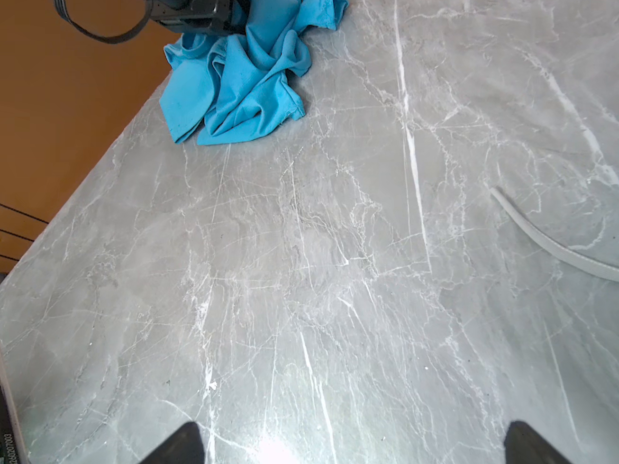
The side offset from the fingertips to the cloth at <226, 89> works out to 5 in to the left.
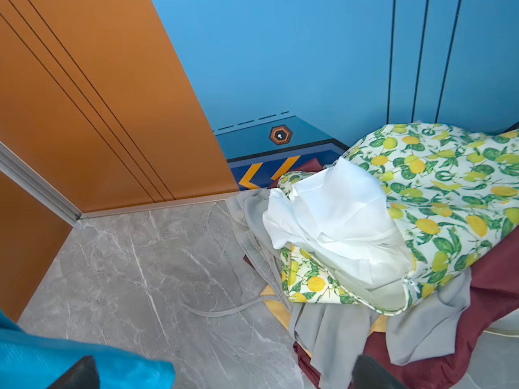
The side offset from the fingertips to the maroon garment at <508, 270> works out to 13 in to the right.
